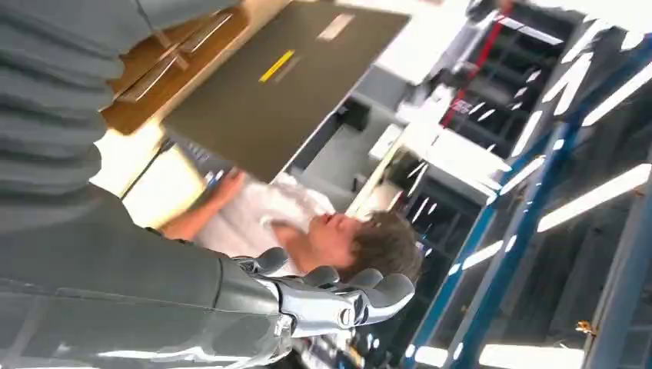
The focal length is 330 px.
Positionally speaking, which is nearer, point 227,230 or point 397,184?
point 227,230

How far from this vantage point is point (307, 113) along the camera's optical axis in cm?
44.8

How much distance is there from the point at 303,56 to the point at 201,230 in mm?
454

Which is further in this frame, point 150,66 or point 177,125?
point 177,125

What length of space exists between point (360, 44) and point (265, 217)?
444 mm

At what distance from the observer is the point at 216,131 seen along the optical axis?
46.9 centimetres

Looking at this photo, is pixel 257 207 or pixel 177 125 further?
pixel 257 207

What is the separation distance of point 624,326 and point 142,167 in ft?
9.065

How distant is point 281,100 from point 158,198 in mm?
325

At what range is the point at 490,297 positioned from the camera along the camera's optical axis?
3488 millimetres

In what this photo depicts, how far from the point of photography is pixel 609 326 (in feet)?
6.710

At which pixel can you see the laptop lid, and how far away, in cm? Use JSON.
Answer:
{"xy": [285, 77], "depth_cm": 50.1}

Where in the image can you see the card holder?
[169, 62]

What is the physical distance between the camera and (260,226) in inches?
30.38

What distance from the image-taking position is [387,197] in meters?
3.139

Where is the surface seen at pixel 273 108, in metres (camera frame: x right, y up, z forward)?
(-0.075, 0.112, 0.470)

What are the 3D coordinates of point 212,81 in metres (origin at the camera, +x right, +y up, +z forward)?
(-0.185, 0.172, 0.539)

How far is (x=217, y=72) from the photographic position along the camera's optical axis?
548 mm

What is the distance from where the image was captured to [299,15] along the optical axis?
0.590 m
